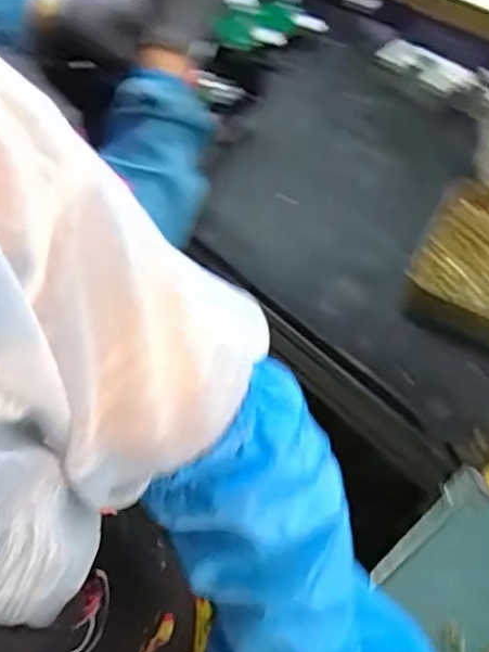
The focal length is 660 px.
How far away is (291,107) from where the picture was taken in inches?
36.30

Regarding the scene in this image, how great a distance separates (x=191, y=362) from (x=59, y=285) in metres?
0.067

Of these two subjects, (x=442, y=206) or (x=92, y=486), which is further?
(x=442, y=206)

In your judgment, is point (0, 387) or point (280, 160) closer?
point (0, 387)

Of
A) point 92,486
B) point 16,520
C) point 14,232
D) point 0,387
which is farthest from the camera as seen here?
point 92,486

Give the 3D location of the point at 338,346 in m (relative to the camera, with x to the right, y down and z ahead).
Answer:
(0.098, 0.025, 0.712)

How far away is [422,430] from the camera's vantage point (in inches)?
26.31

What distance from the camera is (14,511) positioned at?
239 mm

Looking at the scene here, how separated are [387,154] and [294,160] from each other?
0.117 m

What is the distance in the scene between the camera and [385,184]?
860 mm

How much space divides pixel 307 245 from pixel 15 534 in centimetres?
60.3

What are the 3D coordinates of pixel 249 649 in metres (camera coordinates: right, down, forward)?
(0.003, 0.171, 0.329)

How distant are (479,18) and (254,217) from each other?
1.163 ft

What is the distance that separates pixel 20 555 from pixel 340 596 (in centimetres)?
16.9

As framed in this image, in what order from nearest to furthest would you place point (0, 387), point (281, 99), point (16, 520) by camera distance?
point (0, 387)
point (16, 520)
point (281, 99)

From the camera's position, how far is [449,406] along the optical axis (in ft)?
2.237

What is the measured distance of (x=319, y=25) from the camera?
3.289 ft

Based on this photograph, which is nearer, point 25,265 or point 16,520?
point 25,265

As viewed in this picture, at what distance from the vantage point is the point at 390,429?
0.696 meters

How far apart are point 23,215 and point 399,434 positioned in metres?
0.565

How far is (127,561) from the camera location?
0.435 metres

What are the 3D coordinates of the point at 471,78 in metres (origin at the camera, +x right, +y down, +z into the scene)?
(0.280, -0.303, 0.912)

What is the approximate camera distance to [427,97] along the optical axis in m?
0.925
